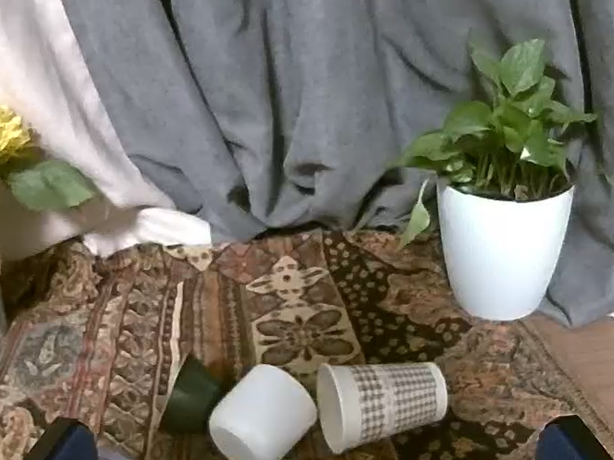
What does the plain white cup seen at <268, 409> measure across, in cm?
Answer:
About 8.3 cm.
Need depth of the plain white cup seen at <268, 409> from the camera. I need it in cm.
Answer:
41.8 cm from the camera.
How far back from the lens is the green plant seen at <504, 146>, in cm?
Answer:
It's roughly 50.1 cm from the lens.
